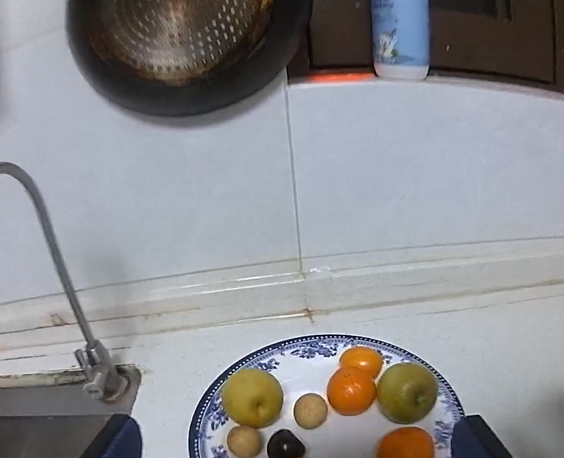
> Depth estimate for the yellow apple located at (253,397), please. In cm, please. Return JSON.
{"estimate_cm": 28.0}
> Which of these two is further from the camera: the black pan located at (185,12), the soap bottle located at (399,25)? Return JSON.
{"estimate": "soap bottle"}
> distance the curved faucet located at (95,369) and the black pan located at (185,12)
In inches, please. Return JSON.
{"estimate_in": 13.3}
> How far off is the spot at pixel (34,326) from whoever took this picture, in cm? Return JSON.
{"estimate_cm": 42.8}
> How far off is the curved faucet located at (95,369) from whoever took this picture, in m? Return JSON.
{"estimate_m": 0.344}
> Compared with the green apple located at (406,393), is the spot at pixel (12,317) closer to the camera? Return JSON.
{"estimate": false}
